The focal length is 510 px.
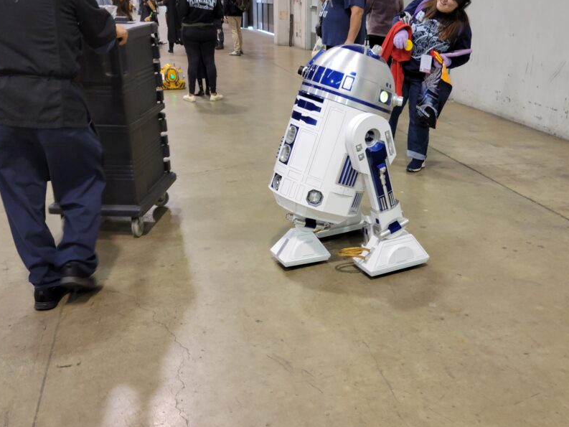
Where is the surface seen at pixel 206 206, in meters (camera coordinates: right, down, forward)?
(-0.51, -0.05, 3.39)

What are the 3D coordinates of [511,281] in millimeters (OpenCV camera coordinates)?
(1116, 334, 2481)

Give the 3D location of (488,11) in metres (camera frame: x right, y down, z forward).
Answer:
(2.38, -2.35, 5.78)

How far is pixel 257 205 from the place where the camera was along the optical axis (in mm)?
3404

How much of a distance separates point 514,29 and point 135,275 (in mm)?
4857

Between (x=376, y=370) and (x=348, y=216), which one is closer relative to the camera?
(x=376, y=370)

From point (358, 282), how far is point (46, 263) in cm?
140

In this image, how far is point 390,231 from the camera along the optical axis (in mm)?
2537

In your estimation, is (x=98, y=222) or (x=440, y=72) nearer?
(x=98, y=222)

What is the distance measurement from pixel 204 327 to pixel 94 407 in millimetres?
526

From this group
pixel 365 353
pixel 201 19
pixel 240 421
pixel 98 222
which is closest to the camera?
pixel 240 421

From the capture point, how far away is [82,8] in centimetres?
205

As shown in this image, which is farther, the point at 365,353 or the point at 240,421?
the point at 365,353

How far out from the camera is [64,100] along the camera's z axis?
6.80 ft

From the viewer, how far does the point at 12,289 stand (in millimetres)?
2493

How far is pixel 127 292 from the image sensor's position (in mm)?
2445

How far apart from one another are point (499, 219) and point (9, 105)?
270 centimetres

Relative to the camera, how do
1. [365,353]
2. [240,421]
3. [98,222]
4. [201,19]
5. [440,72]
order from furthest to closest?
[201,19] → [440,72] → [98,222] → [365,353] → [240,421]

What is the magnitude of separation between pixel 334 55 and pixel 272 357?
1332 millimetres

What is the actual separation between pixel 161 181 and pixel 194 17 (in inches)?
128

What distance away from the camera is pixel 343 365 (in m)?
1.93

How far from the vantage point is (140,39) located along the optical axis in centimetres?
288

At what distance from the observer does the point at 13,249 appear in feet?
9.42
